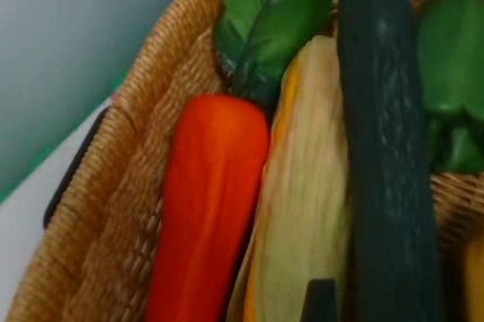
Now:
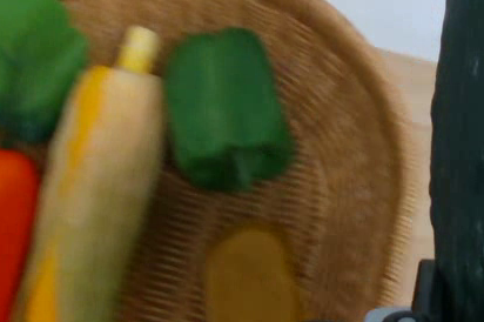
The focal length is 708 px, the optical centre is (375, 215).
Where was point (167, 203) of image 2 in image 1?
hidden
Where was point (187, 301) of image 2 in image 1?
hidden
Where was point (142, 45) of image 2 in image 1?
hidden
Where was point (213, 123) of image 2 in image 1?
out of view
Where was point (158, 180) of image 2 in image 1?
hidden
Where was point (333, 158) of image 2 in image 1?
out of view
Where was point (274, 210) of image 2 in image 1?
out of view
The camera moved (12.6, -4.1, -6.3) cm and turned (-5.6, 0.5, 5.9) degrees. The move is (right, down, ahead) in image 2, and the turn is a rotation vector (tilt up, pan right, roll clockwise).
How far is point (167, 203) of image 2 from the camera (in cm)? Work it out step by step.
Match in image 1: hidden, so can't triangulate
Depth by eye ≈ 42.6 cm
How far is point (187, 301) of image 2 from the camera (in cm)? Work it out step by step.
Match in image 1: hidden, so can't triangulate
Depth by eye ≈ 41.5 cm
